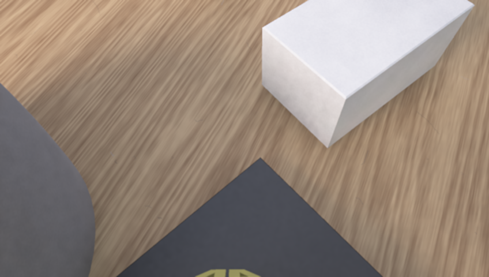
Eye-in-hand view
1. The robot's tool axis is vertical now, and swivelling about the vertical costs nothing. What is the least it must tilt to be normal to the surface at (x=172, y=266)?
0 degrees.
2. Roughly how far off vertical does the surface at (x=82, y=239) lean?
5 degrees.
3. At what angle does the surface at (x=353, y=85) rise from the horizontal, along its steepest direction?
0 degrees.
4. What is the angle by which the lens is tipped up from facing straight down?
29 degrees.
